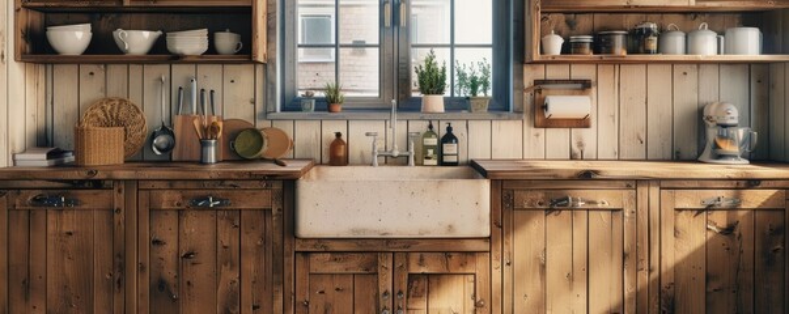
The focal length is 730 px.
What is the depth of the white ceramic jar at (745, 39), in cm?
331.1
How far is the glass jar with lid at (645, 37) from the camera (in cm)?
334.2
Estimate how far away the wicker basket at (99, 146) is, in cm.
309.2
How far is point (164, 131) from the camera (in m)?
3.465
